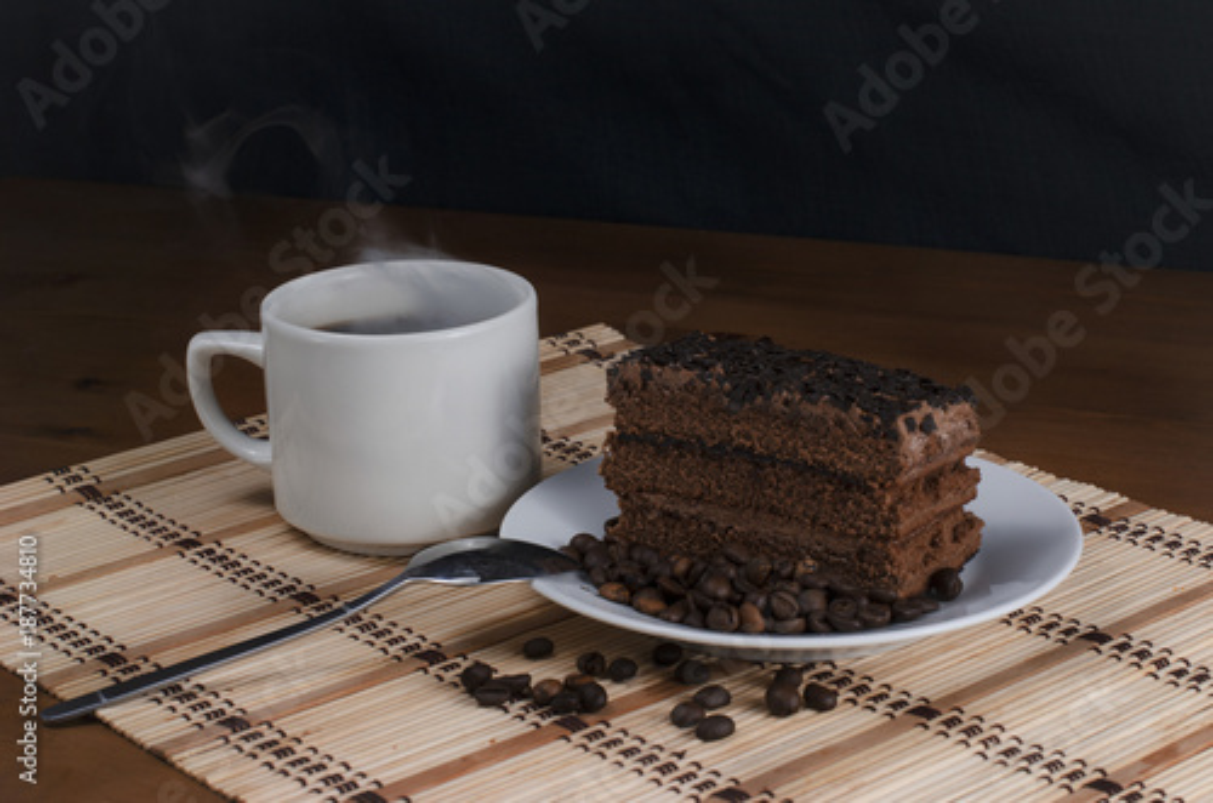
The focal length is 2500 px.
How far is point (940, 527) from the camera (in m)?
0.687
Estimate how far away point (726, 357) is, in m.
0.703
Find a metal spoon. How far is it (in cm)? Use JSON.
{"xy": [420, 566], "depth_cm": 68.3}
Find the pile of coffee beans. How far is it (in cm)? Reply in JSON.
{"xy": [745, 593], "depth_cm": 65.6}
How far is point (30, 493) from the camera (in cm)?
77.7
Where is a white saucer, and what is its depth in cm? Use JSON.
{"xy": [988, 581], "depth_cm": 67.7}
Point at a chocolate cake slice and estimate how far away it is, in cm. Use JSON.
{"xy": [792, 459], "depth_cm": 68.1}
